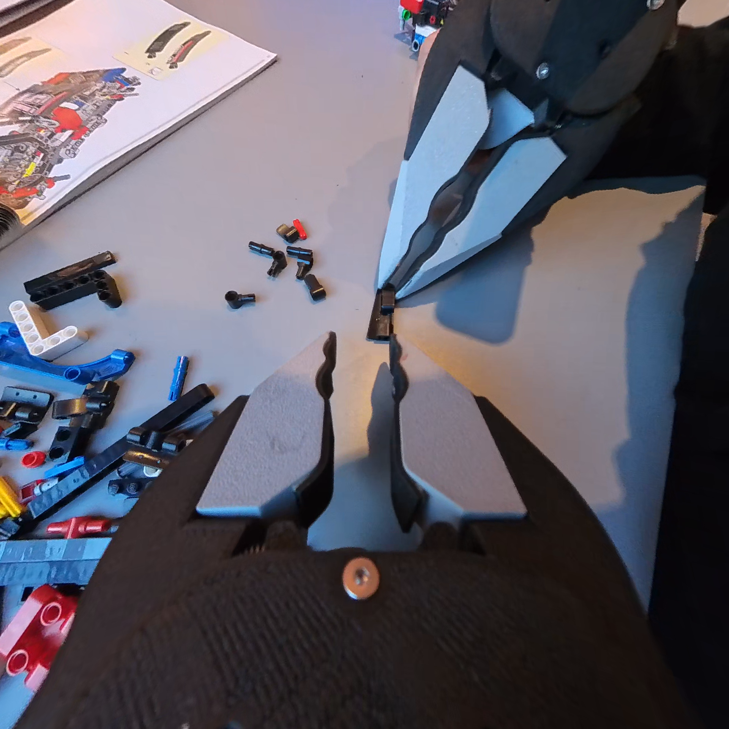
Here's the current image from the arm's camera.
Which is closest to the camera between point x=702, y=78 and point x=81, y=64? Point x=702, y=78, by the look of it.
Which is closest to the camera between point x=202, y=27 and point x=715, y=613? Point x=715, y=613, by the look of it.
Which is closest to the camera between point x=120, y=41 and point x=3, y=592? Point x=3, y=592, by the look of it.
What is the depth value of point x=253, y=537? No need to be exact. Around 6 centimeters.
